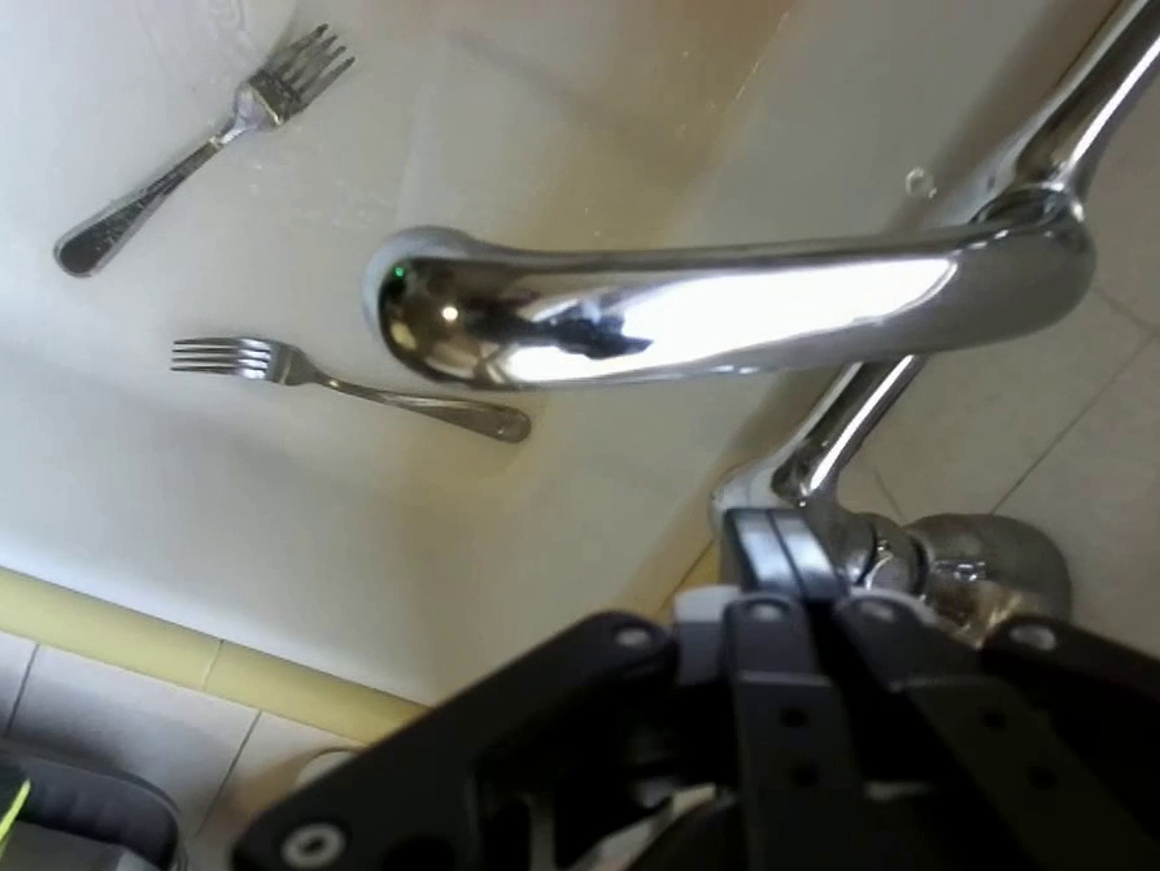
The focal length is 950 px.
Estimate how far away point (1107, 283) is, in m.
0.328
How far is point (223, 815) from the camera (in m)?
0.530
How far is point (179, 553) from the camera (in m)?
0.505
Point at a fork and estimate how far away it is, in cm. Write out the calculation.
Position in the image: (254, 358)
Endpoints: (174, 344), (530, 421)
Size in pixels = sqrt((530 - 174)^2 + (421 - 344)^2) = 364 px
Physical size ≈ 21.5 cm
Depth = focal length * physical size / size in pixels = 950 * 21.5 / 364 = 56.1 cm
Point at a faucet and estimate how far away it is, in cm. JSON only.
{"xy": [497, 316], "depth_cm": 17.2}
